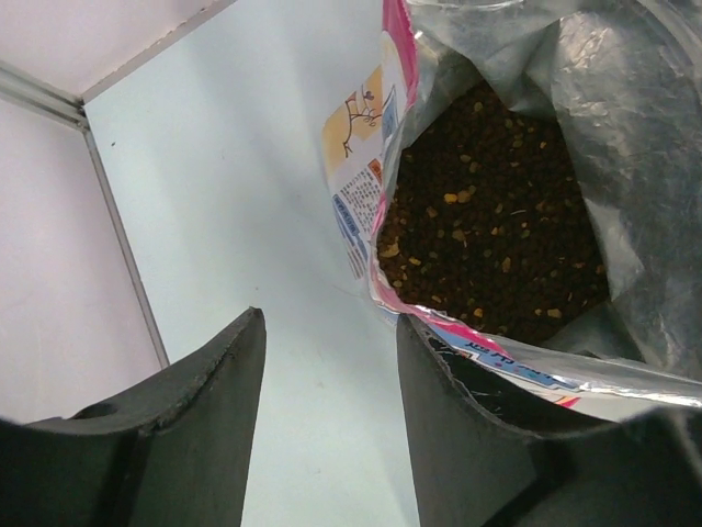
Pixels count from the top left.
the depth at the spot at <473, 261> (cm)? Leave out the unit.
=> 40.5
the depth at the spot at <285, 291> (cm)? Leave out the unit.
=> 53.3
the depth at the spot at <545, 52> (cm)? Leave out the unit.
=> 26.0
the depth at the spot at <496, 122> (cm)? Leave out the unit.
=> 36.8
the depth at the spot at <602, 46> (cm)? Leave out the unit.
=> 23.4
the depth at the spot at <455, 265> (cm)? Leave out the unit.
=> 40.8
